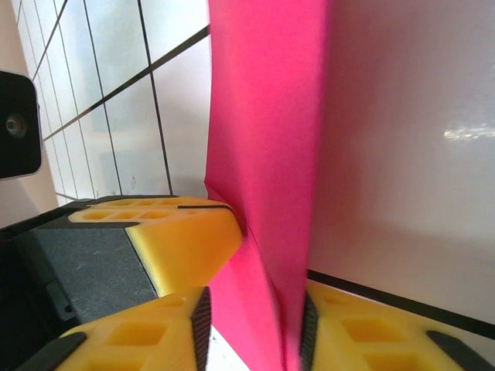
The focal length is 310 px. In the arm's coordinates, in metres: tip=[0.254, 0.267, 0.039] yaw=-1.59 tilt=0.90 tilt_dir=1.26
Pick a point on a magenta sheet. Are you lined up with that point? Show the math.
Magenta sheet: pixel (268, 44)
Going straight down, the gripper lands at: (302, 276)
Error right in the image ≈ -0.013 m
Error up in the image ≈ 0.077 m
Image right, in the arm's axes = (cos(yaw), sin(yaw)) = (cos(-1.59), sin(-1.59)) = (-0.019, -1.000)
Image up, in the arm's axes = (-sin(yaw), cos(yaw)) = (1.000, -0.019)
Move = error right * image right + error up * image up = -0.013 * (-0.019, -1.000) + 0.077 * (1.000, -0.019) = (0.077, 0.012) m
New position = tip + move = (0.254, 0.267) + (0.077, 0.012) = (0.331, 0.279) m
Length of the move = sqrt(0.077^2 + 0.012^2) = 0.078 m
Lined up (within 0.02 m)? 0.078 >= 0.02, so no
